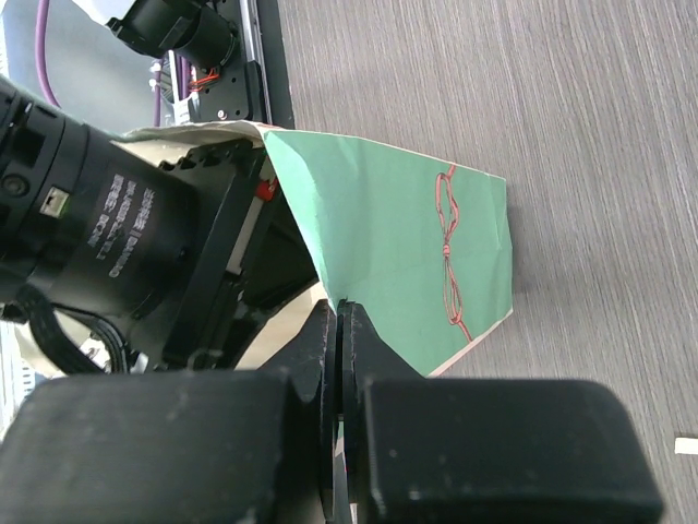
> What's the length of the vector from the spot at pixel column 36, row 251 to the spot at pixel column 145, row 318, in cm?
4.1 cm.
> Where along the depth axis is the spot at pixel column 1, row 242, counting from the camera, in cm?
11.4 cm.
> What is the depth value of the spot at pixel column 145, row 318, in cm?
14.8 cm.
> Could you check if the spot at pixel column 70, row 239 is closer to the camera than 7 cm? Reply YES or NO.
NO.
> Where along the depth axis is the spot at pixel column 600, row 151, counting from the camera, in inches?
13.9 in.
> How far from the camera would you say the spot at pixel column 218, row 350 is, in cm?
15.7 cm.
